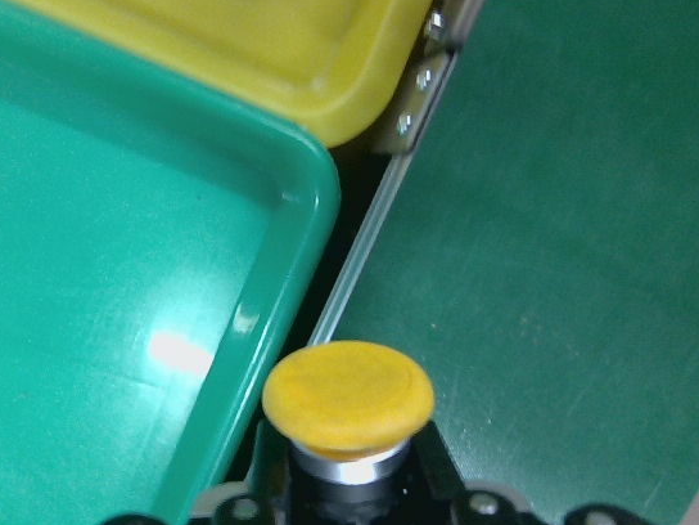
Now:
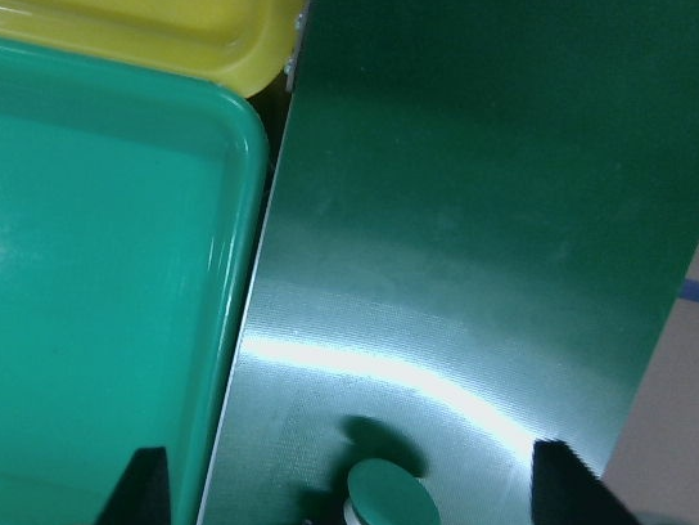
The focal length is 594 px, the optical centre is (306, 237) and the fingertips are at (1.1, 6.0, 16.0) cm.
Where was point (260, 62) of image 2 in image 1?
[350, 112]
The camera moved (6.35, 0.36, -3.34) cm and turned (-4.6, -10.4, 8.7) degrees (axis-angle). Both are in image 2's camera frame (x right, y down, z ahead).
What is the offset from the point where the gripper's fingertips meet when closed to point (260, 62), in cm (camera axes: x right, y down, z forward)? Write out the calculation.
Match in image 1: (350, 112)
Lens distortion: small
Corrected for the turn = (350, 112) rotated by (4.6, 10.4, -8.7) degrees = (438, 43)
Parallax in x = 438 − 260 = 178 px
Pixels from centre = 438 − 306 = 132 px
Depth = (focal length × move right − pixels from centre × move ahead) ÷ parallax = (594 × 6.35 − 132 × (-3.34)) ÷ 178 = (3771.9 − (-440.88)) ÷ 178 = 4212.78 ÷ 178 = 23.7 cm
Right of the camera = (x − centre x) × depth ÷ focal length = (260 − 306) × 23.7 ÷ 594 = -1.8 cm
Down from the camera = (y − centre y) × depth ÷ focal length = (62 − 237) × 23.7 ÷ 594 = -7.0 cm
Offset = (right, down, depth) − fingertips = (-1.8, -7.0, 23.7) − (1.1, 6.0, 16.0) = (-2.9, -13.0, 7.7) cm
Between the fingers? no
